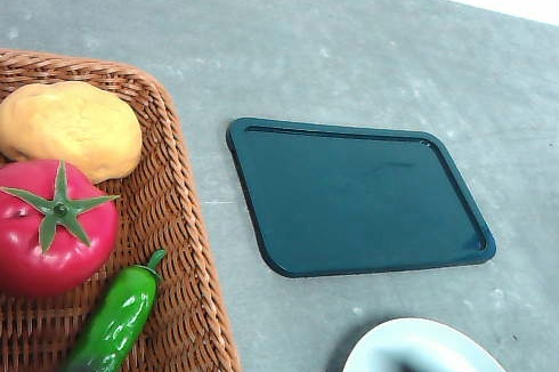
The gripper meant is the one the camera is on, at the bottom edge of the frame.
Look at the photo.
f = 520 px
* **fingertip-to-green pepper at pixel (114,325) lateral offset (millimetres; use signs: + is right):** -76
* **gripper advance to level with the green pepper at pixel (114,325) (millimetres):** 157
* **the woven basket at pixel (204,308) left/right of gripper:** left
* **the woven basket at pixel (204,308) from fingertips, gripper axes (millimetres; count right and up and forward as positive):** (-25, -73, 167)
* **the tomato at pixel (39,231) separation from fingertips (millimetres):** 186
